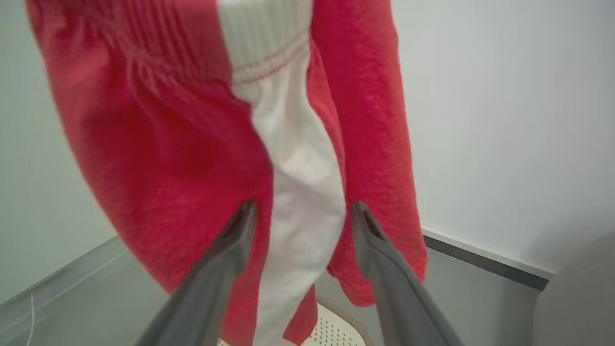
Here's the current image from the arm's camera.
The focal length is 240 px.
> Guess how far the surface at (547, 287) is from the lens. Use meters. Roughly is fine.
0.49 meters
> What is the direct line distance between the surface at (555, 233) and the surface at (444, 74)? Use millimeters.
403 millimeters
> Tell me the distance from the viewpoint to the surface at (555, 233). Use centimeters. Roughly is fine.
46 centimeters
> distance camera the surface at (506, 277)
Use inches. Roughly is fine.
22 inches
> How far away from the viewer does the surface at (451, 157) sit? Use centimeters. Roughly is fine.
52 centimeters
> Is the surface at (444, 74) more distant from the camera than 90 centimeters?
no
